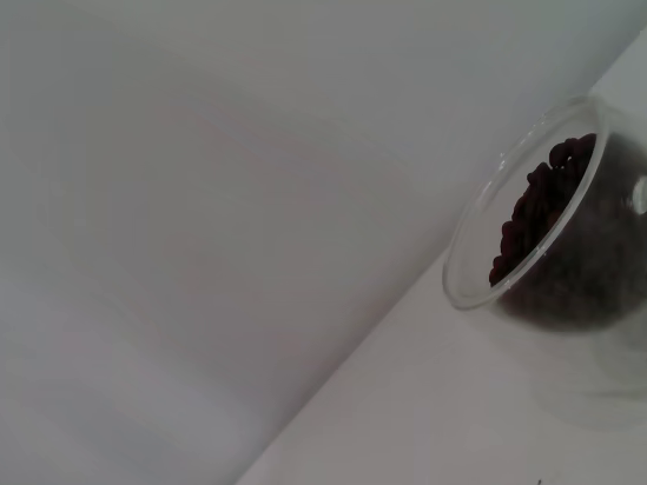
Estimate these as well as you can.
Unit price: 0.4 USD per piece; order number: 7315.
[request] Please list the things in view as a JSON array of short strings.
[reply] ["clear round container", "small dark red bean-like pieces", "white surface", "plain grey background"]
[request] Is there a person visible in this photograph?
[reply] No, there is no person visible in the photograph.
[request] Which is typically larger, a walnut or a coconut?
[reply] A coconut is typically larger than a walnut.
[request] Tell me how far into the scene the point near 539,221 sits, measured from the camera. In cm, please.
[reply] 27.9
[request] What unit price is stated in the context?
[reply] 0.4 USD per piece
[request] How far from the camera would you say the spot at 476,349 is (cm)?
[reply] 40.6
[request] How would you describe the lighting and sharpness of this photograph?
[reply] The photograph is dimly lit and rather soft, with little fine detail.
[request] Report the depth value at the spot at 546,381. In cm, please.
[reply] 32.5
